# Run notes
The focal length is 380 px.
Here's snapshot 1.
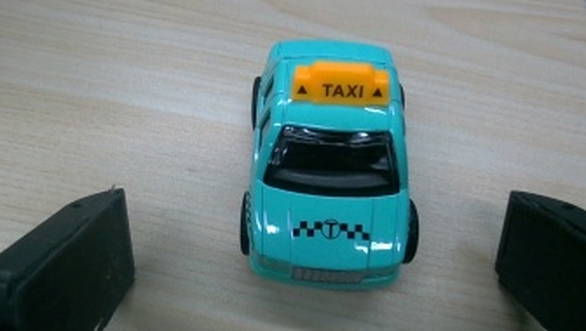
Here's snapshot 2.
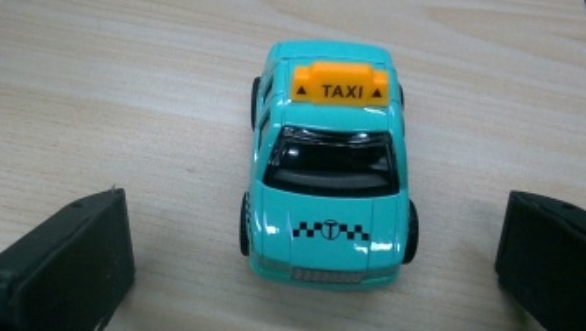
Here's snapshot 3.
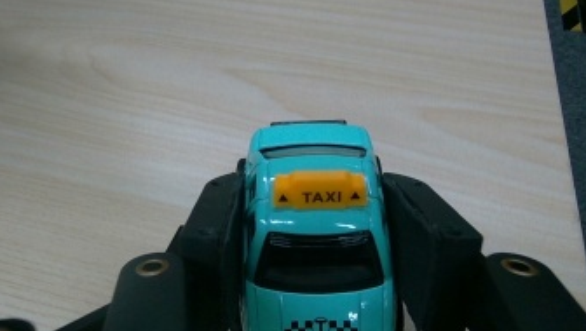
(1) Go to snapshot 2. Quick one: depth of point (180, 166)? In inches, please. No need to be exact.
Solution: 4
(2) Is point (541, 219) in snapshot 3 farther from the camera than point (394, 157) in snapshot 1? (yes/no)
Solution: yes
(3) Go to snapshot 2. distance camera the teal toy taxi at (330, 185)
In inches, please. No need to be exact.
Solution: 3
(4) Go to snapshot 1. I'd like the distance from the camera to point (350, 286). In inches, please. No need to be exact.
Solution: 3
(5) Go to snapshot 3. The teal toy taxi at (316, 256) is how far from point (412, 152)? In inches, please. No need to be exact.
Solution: 4
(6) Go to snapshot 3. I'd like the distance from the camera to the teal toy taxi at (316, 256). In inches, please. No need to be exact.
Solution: 3
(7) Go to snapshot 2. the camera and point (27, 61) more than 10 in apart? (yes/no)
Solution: no
